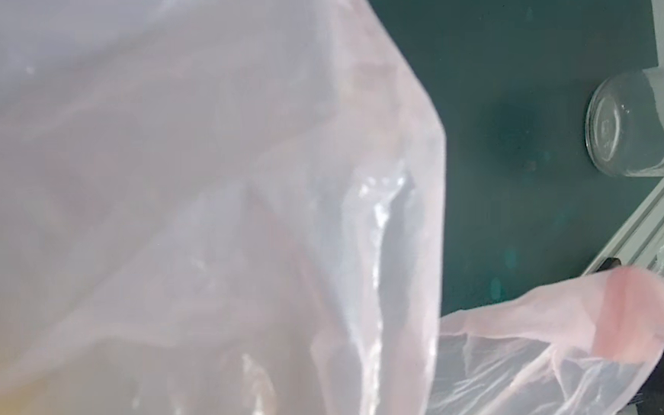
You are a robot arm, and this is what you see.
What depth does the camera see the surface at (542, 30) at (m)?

0.409 metres

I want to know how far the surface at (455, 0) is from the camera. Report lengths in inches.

13.6 inches

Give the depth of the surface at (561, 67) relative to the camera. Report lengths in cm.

42.8 centimetres

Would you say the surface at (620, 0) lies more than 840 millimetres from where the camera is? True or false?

false

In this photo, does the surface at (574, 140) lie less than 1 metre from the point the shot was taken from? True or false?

true

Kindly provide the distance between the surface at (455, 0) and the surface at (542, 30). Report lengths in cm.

10.5 centimetres

